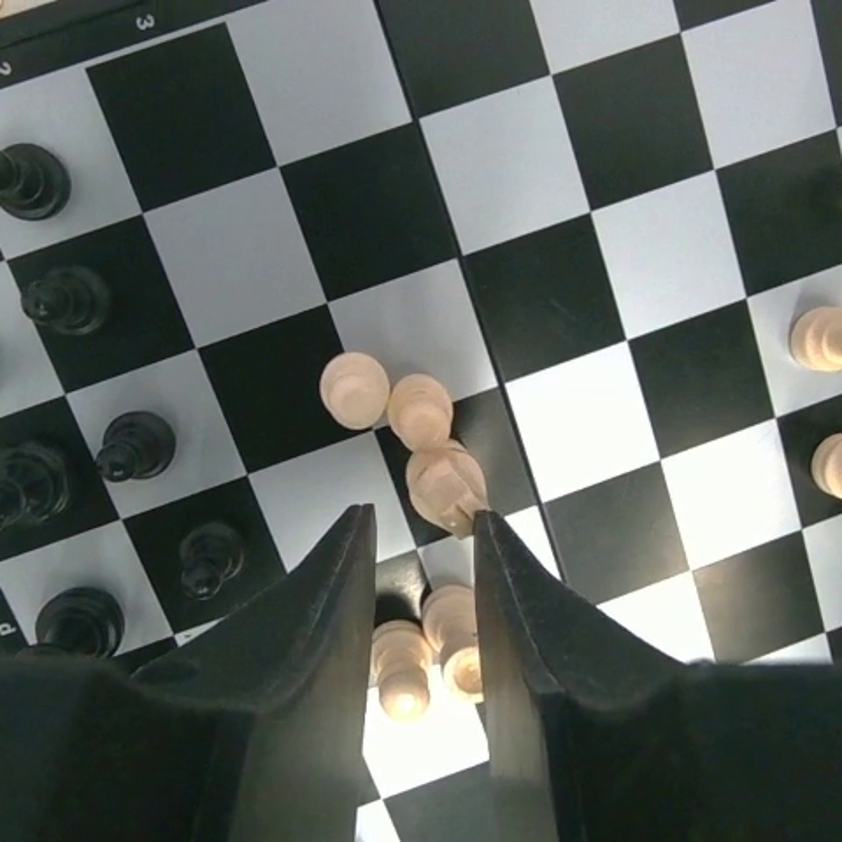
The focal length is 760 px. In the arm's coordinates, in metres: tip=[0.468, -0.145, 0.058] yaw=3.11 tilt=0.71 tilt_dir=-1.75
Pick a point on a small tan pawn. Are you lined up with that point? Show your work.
Small tan pawn: pixel (453, 600)
Going straight down, the gripper lands at: (422, 509)
Gap right in the image ≈ 0.010 m
Gap up in the image ≈ -0.028 m
Image right, in the arm's axes = (cos(yaw), sin(yaw)) = (cos(3.11), sin(3.11)) = (-1.000, 0.032)
Image up, in the arm's axes = (-sin(yaw), cos(yaw)) = (-0.032, -1.000)
Move = gap right × image right + gap up × image up = 0.010 × (-1.000, 0.032) + (-0.028) × (-0.032, -1.000) = (-0.009, 0.028) m
New position = tip + move = (0.468, -0.145) + (-0.009, 0.028) = (0.459, -0.117) m
Distance to move = √((-0.009)² + 0.028²) = 0.029 m
Lined up (within 0.02 m)? 0.029 ≥ 0.02, so no
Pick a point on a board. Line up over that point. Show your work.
Board: pixel (499, 192)
Going straight down, the gripper lands at: (422, 509)
Gap right in the image ≈ 0.021 m
Gap up in the image ≈ 0.068 m
Image right, in the arm's axes = (cos(yaw), sin(yaw)) = (cos(3.11), sin(3.11)) = (-1.000, 0.032)
Image up, in the arm's axes = (-sin(yaw), cos(yaw)) = (-0.032, -1.000)
Move = gap right × image right + gap up × image up = 0.021 × (-1.000, 0.032) + 0.068 × (-0.032, -1.000) = (-0.023, -0.067) m
New position = tip + move = (0.468, -0.145) + (-0.023, -0.067) = (0.445, -0.212) m
Distance to move = √((-0.023)² + (-0.067)²) = 0.071 m
Lined up before the move (within 0.02 m)? 0.071 ≥ 0.02, so no
